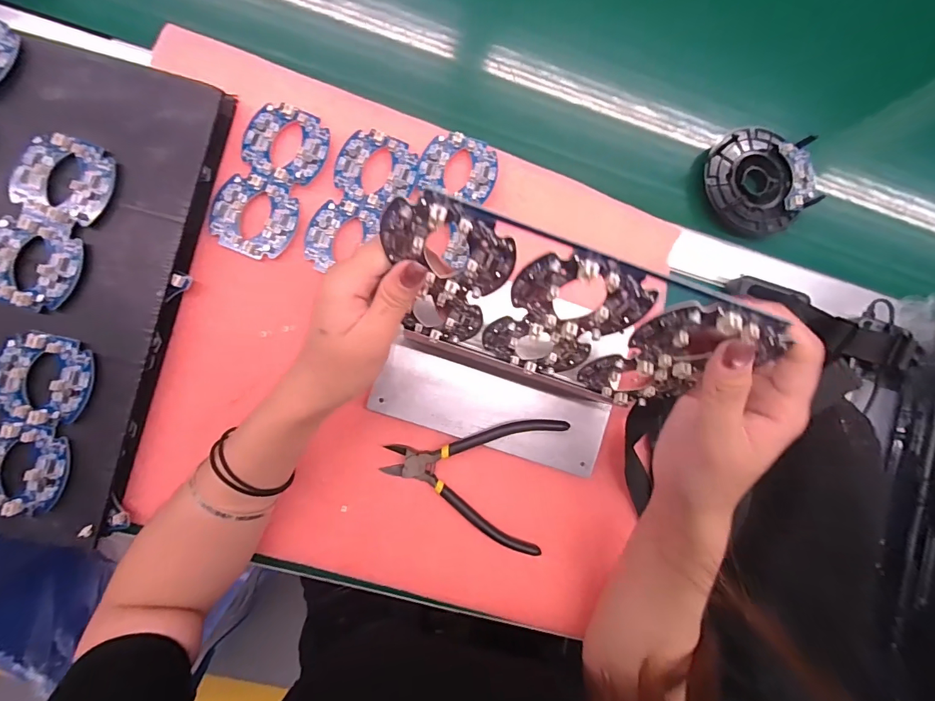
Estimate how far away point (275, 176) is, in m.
0.34
